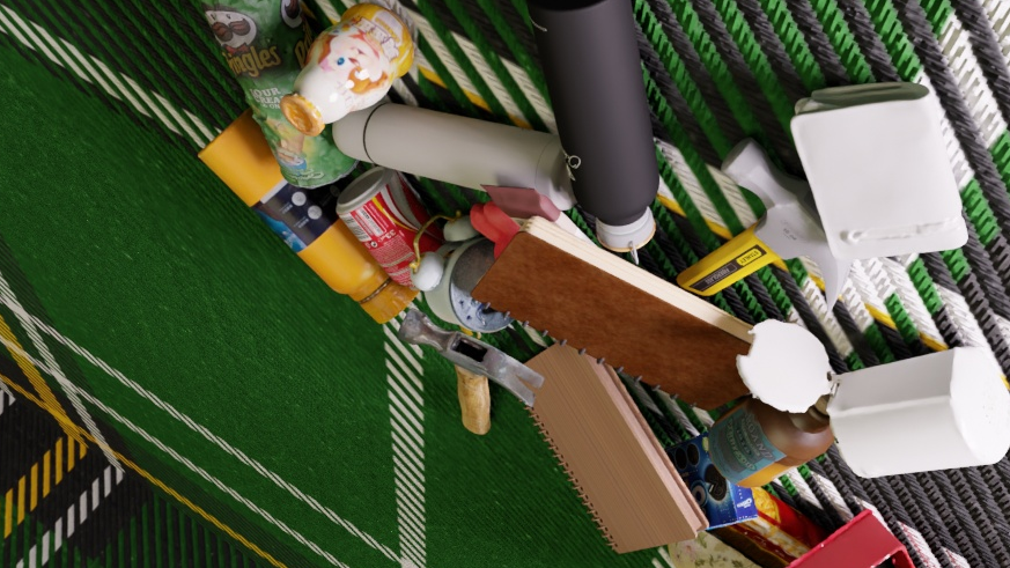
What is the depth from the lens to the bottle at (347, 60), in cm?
76.9
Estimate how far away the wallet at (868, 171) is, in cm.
62.2
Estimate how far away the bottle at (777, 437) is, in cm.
83.0
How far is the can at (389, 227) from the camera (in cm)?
94.6
